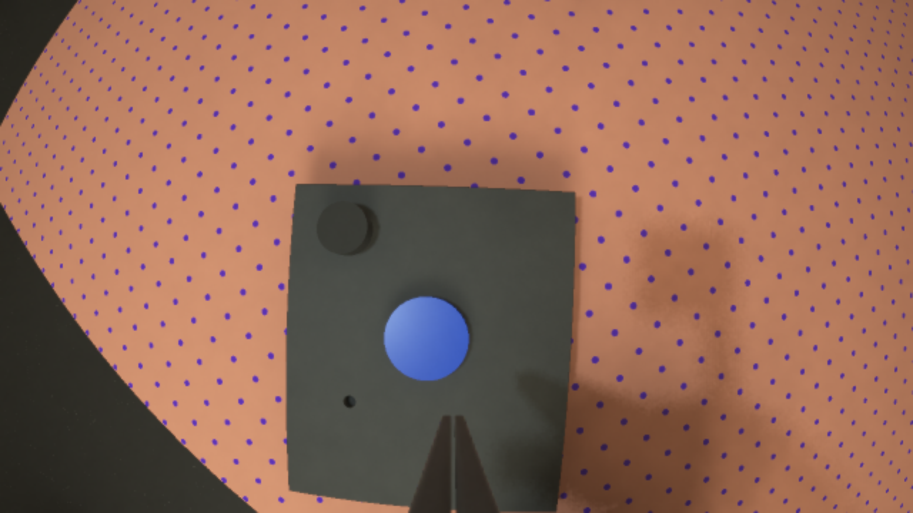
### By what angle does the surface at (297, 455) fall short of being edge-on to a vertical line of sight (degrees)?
90°

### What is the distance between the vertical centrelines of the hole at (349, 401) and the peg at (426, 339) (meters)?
0.053 metres

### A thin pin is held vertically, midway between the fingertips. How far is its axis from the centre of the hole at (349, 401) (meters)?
0.060 metres

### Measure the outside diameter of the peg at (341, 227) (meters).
0.026 metres

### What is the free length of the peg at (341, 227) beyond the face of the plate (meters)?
0.013 metres

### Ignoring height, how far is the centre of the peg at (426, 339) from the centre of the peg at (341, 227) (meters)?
0.068 metres

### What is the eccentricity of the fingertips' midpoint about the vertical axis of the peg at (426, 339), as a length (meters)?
0.025 metres

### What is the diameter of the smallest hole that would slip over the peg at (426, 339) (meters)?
0.041 metres

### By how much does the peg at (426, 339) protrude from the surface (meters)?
0.006 metres

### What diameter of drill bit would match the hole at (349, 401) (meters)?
0.007 metres

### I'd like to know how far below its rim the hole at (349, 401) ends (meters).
0.006 metres

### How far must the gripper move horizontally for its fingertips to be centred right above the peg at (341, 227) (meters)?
0.093 metres

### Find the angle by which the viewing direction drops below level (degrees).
85°

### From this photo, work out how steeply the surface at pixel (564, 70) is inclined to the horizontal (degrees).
0°

